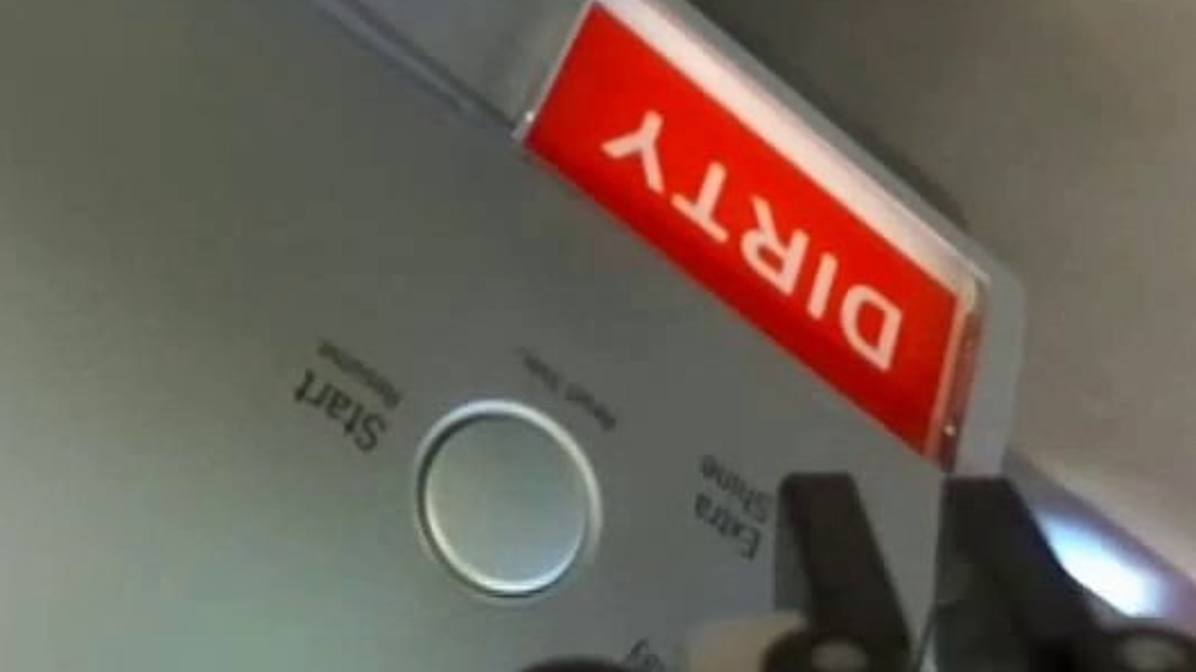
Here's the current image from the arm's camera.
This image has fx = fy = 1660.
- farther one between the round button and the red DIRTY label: red DIRTY label
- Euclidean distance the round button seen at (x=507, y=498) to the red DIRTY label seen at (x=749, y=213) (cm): 7.2
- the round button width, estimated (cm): 2.3
